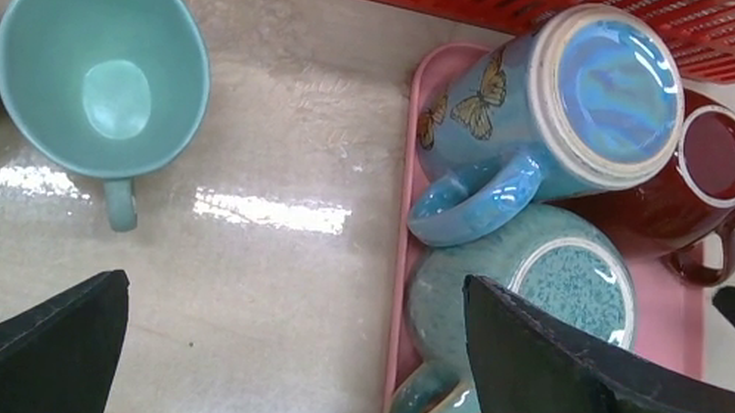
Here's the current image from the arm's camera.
I need the pink tray located at 667,341 at the small teal mug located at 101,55. Do I move it left or right in the picture? Answer in JSON. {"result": "left"}
In the image, to move the small teal mug to the pink tray located at 667,341, is the direction down or up? Answer in JSON. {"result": "down"}
